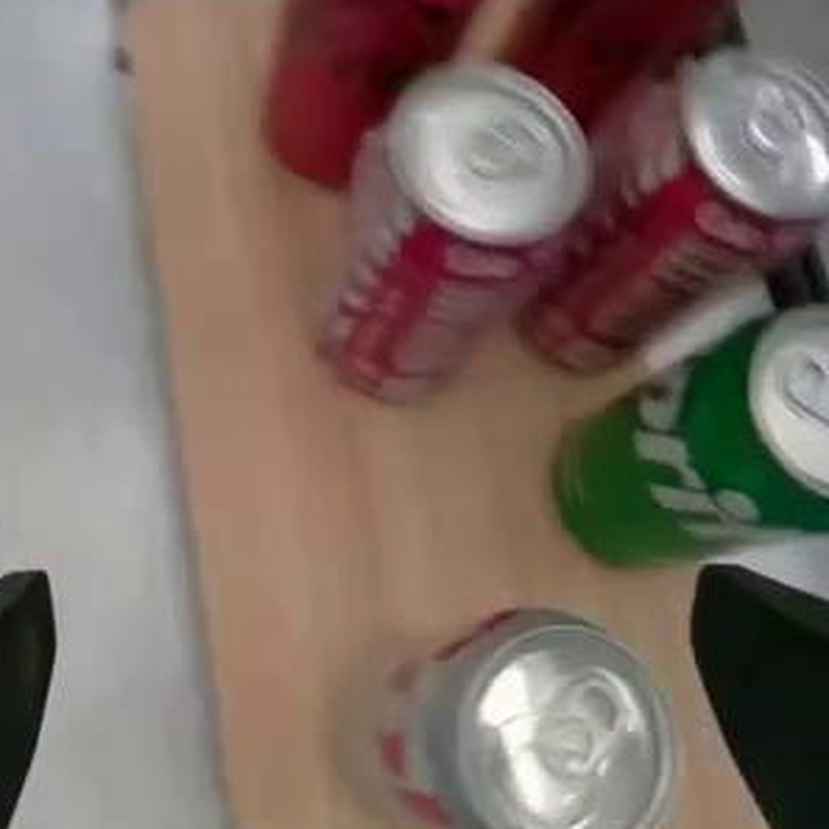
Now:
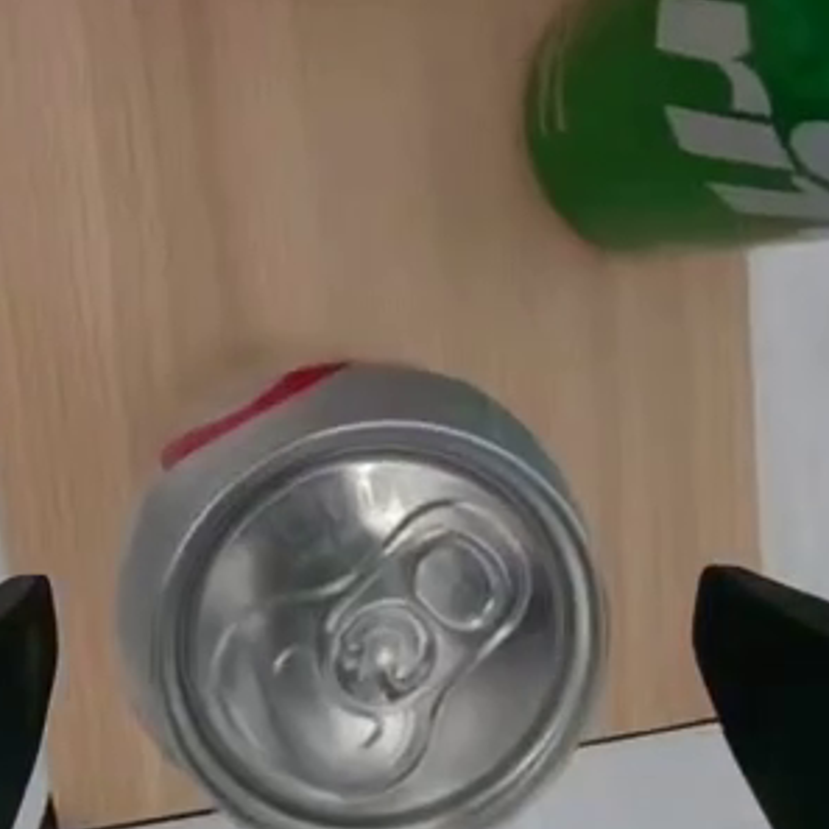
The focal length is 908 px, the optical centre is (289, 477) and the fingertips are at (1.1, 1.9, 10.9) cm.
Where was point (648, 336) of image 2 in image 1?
[647, 617]
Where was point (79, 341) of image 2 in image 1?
[282, 647]
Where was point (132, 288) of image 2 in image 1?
[317, 606]
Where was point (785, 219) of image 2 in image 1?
[720, 540]
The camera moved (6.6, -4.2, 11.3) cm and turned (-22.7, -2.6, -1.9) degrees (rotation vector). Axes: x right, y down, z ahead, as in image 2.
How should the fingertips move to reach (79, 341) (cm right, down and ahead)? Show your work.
Same point in image 1: (282, 647)
Lens distortion: small
Corrected for the turn = (282, 647) rotated by (22.7, 2.6, 1.9) degrees = (324, 283)
Disparity in x = 324 - 79 = 245 px
Pixels from centre = 324 - 289 = 35 px
Depth = (focal length × move right - pixels from centre × move ahead) / disparity = (908 × 6.6 - 35 × 11.3) / 245 = (5992.8 - 395.5) / 245 = 5597.3 / 245 = 22.8 cm
Right of the camera = (x - centre x) × depth / focal length = (79 - 289) × 22.8 / 908 = -5.3 cm
Down from the camera = (y - centre y) × depth / focal length = (341 - 477) × 22.8 / 908 = -3.4 cm
Offset = (right, down, depth) - fingertips = (-5.3, -3.4, 22.8) - (1.1, 1.9, 10.9) = (-6.4, -5.3, 11.9) cm
Between the fingers? no
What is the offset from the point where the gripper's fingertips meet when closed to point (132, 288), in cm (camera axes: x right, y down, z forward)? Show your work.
Same point in image 1: (317, 606)
Lens distortion: small
Corrected for the turn = (317, 606) rotated by (22.7, 2.6, 1.9) degrees = (362, 242)
Disparity in x = 362 - 132 = 230 px
Pixels from centre = 362 - 289 = 73 px
Depth = (focal length × move right - pixels from centre × move ahead) / disparity = (908 × 6.6 - 73 × 11.3) / 230 = (5992.8 - 824.9) / 230 = 5167.9 / 230 = 22.5 cm
Right of the camera = (x - centre x) × depth / focal length = (132 - 289) × 22.5 / 908 = -3.9 cm
Down from the camera = (y - centre y) × depth / focal length = (288 - 477) × 22.5 / 908 = -4.7 cm
Offset = (right, down, depth) - fingertips = (-3.9, -4.7, 22.5) - (1.1, 1.9, 10.9) = (-5.0, -6.6, 11.6) cm
Between the fingers? no
